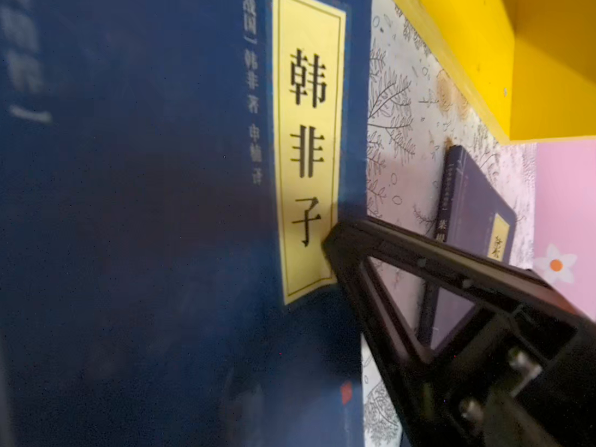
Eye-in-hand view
From which side should air be blown at the navy book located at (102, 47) to move it toward the photo's middle, right or left? Answer in JSON.
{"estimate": "left"}
Suppose the image is mirrored across its vertical midline. Is the navy book then left or right of centre? Answer in JSON.
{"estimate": "right"}
